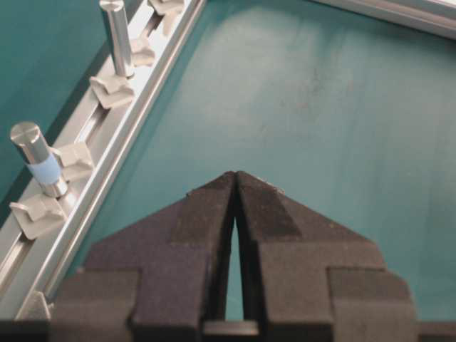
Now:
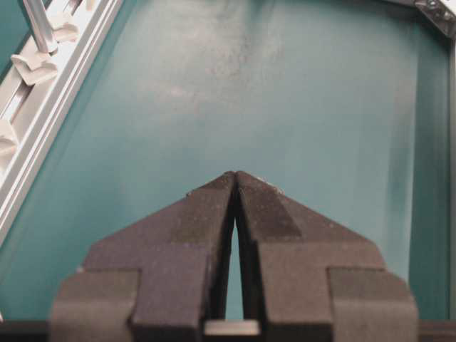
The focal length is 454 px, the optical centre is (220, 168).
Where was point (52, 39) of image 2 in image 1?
[130, 63]
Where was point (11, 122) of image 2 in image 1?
[87, 145]
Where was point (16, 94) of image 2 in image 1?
[92, 117]
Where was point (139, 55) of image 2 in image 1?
[208, 82]
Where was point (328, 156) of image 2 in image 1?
[396, 198]
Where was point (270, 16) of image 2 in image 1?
[339, 49]
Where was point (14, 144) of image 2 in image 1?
[90, 168]
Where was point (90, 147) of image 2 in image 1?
[158, 172]
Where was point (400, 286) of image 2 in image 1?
on the gripper
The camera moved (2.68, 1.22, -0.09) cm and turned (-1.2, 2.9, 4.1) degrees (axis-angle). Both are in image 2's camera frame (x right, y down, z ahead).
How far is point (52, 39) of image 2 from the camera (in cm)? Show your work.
Match in image 1: (130, 63)
Lens distortion: small
Without the rotation = (130, 63) rotated by (1.2, -2.9, -4.1) degrees = (98, 59)
Parallax in x = 98 - 52 = 46 px
Pixels from centre = 98 - 220 = -122 px
Depth = (focal length * move right - pixels from centre * move ahead) / parallax = (454 * 2.68 - (-122) * (-0.09)) / 46 = (1216.72 - 10.98) / 46 = 1205.74 / 46 = 26.2 cm
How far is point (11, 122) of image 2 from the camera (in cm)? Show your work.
Match in image 1: (87, 145)
Lens distortion: small
Without the rotation = (87, 145) rotated by (1.2, -2.9, -4.1) degrees = (60, 146)
Parallax in x = 60 - 11 = 49 px
Pixels from centre = 60 - 220 = -160 px
Depth = (focal length * move right - pixels from centre * move ahead) / parallax = (454 * 2.68 - (-160) * (-0.09)) / 49 = (1216.72 - 14.4) / 49 = 1202.32 / 49 = 24.5 cm
